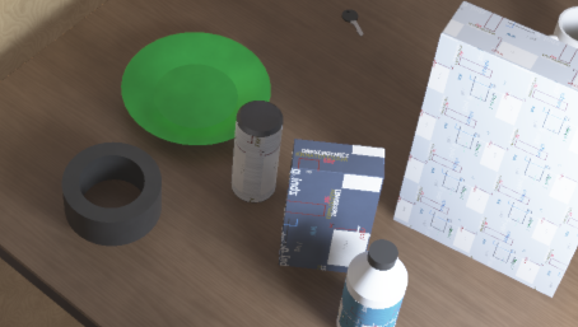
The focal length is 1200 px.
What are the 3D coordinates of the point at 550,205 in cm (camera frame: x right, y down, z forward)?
(27.3, 4.3, 128.2)

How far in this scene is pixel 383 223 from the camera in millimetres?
1434

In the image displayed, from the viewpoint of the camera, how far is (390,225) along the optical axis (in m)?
1.433

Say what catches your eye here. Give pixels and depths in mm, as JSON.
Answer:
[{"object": "bottle", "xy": [372, 297], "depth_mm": 1248}, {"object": "box", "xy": [516, 145], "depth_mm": 1244}, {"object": "plate", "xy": [192, 87], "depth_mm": 1533}]

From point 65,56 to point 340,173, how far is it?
0.489m

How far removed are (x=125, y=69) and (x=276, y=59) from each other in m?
0.202

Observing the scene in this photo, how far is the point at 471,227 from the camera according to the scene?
1373mm

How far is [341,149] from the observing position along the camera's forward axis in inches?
49.57

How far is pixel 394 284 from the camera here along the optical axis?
1247mm

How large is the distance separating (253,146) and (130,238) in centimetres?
18.1

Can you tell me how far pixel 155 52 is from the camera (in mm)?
1548

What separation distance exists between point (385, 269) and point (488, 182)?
16.3cm

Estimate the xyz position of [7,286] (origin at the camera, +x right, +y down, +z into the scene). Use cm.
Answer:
(-46.5, 20.4, 196.9)

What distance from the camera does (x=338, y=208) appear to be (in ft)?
4.228

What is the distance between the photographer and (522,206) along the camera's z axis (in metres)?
1.306
